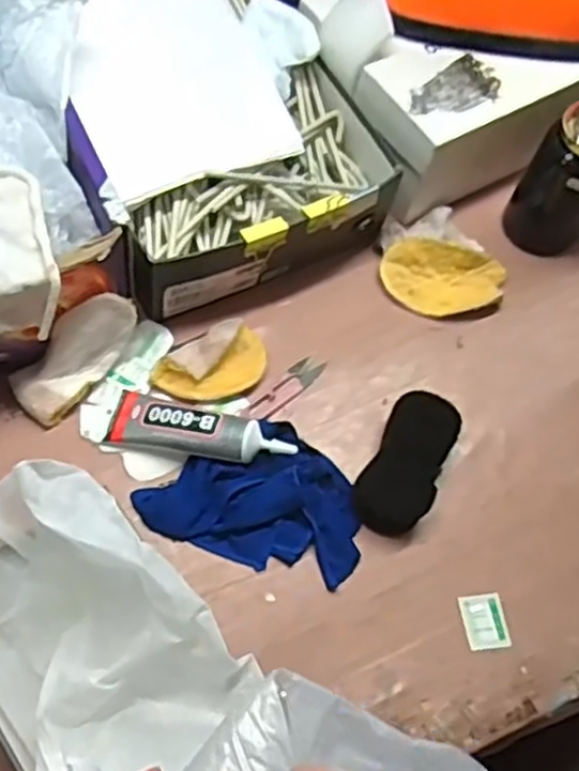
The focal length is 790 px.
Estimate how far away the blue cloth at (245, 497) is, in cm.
67.9
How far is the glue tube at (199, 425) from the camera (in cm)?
68.5
